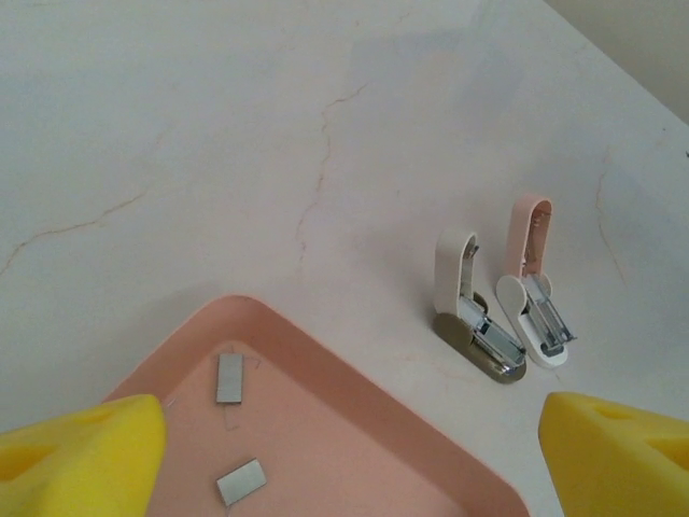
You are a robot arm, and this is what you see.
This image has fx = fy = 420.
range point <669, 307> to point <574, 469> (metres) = 0.343
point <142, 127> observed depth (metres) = 0.299
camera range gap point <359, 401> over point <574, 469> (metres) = 0.131
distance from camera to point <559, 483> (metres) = 0.086
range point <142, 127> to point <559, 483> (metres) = 0.316
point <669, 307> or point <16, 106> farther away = point <669, 307>
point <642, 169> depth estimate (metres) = 0.448
